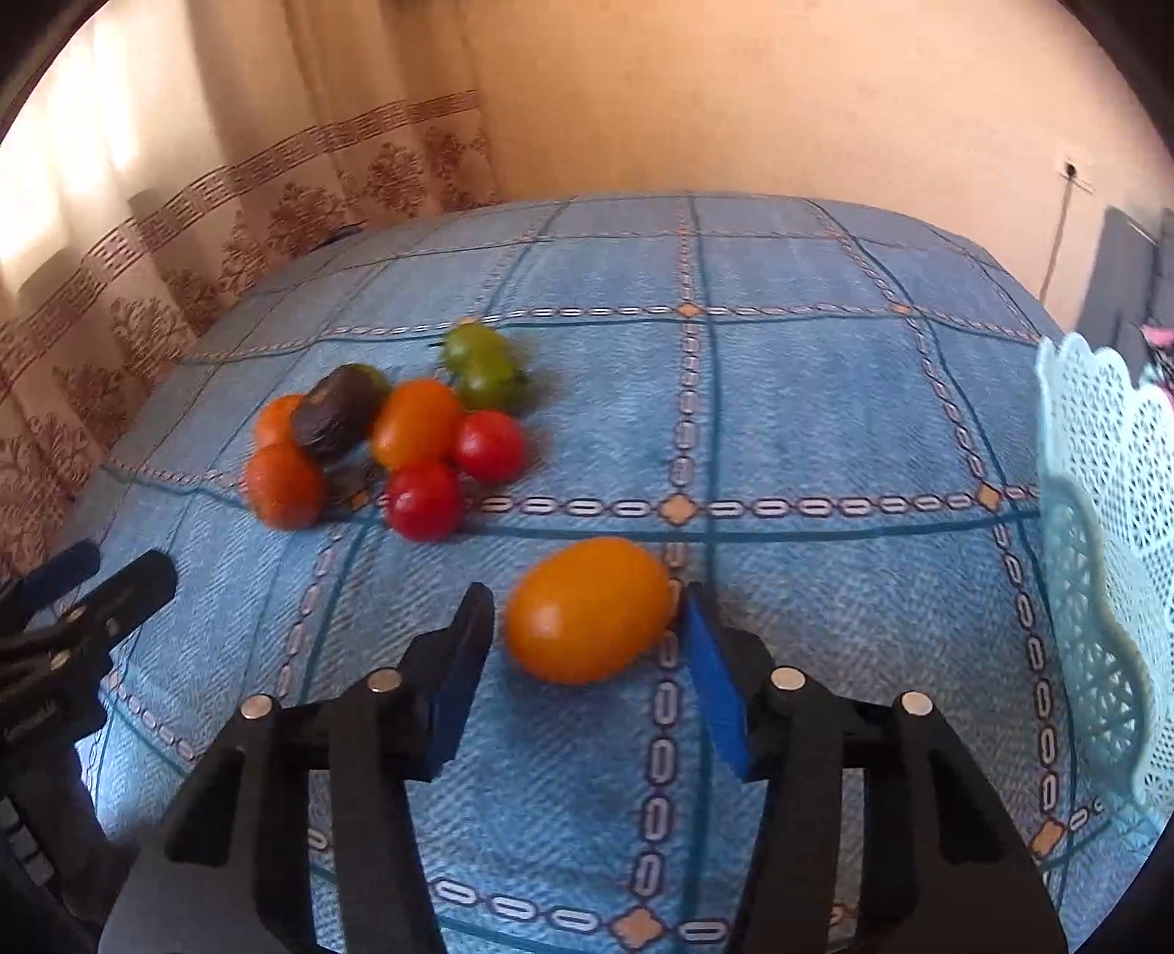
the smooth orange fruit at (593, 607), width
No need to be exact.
about 44 millimeters

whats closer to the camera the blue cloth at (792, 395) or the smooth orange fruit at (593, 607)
the smooth orange fruit

